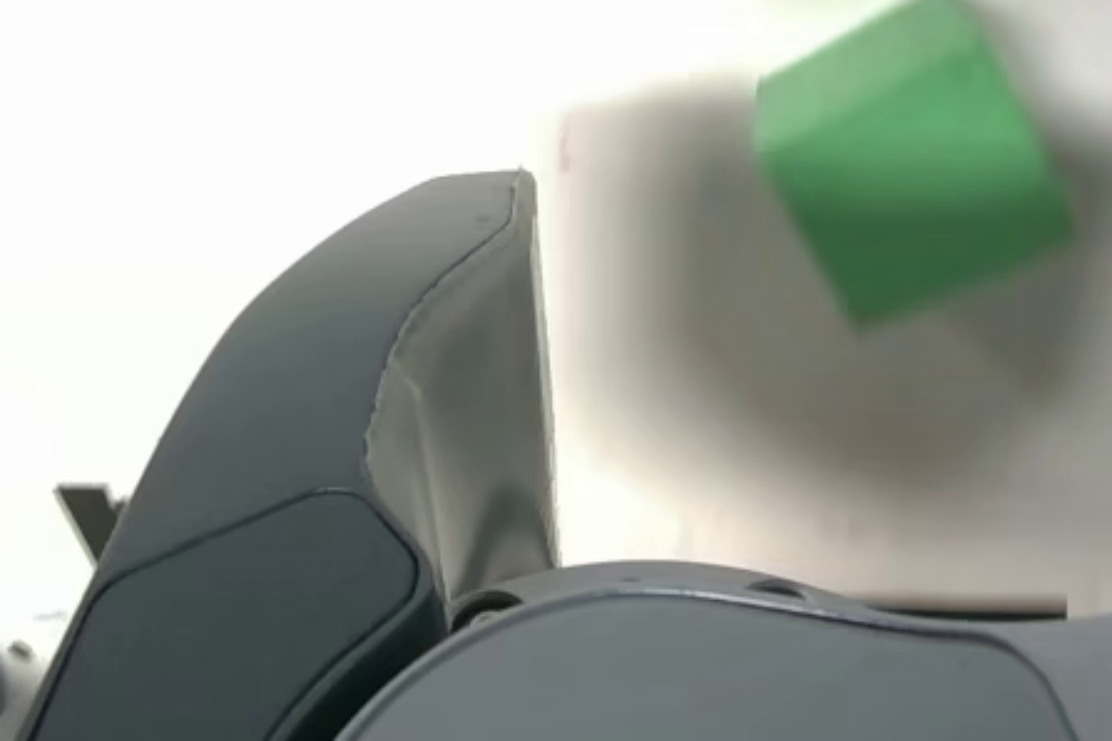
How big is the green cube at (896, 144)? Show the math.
Actual span ≈ 5.3 cm
Edges: (839, 38), (971, 283)
Apparent span = √((971 − 839)² + (283 − 38)²) = 278 px
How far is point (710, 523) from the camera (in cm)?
25.4
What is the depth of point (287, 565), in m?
0.07
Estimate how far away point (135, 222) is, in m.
0.25
